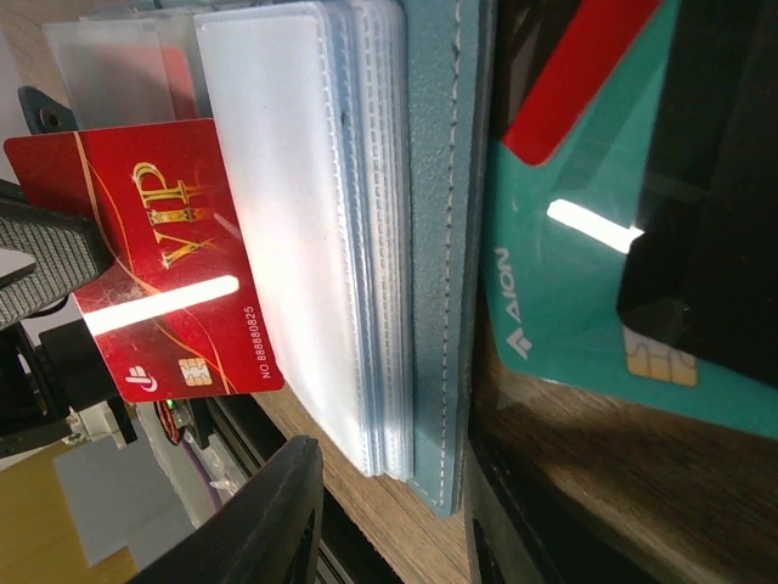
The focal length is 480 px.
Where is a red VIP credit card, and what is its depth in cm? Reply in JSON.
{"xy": [174, 315], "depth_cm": 13.6}
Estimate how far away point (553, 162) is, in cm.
6.0
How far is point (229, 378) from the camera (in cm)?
14.7
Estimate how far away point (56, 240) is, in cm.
11.9
